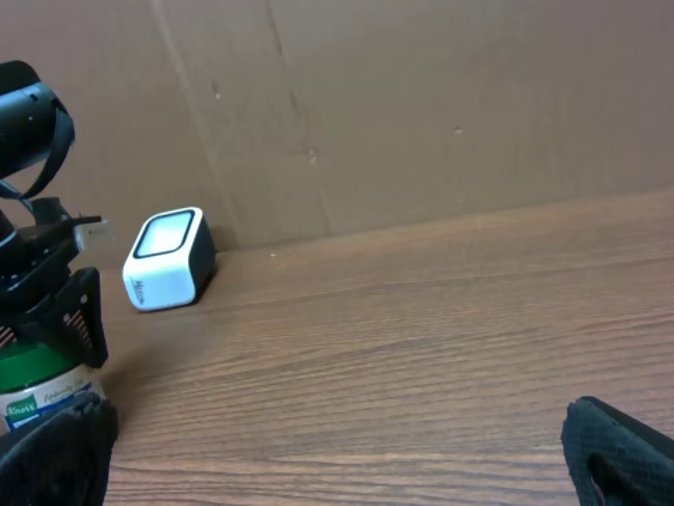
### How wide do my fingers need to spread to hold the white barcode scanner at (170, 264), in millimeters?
117mm

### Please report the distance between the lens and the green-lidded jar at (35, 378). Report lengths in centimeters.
32.9cm

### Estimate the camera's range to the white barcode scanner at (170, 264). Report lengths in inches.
21.6in

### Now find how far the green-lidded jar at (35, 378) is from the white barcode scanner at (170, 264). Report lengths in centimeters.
23.3cm

